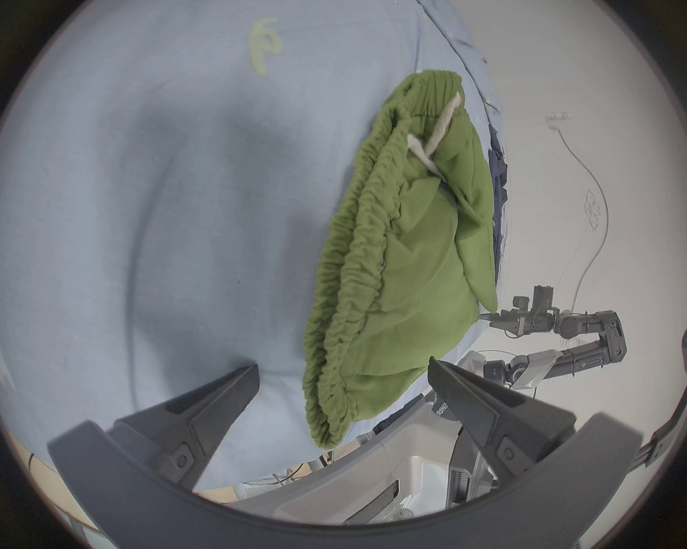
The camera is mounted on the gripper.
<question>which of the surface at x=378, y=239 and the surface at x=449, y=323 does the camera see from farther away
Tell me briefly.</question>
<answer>I'd go with the surface at x=449, y=323.</answer>
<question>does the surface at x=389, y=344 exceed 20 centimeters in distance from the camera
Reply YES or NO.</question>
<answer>NO</answer>
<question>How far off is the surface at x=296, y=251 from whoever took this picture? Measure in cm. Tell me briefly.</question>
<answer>The depth is 9 centimeters.</answer>
